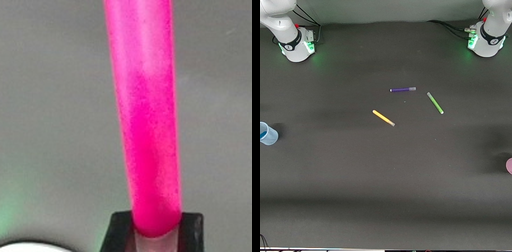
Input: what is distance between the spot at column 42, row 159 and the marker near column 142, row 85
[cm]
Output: Looks like 45.8 cm.
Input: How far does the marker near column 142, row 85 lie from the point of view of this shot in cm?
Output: It's 11.7 cm away.
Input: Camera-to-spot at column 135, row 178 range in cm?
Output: Looks like 13.8 cm.
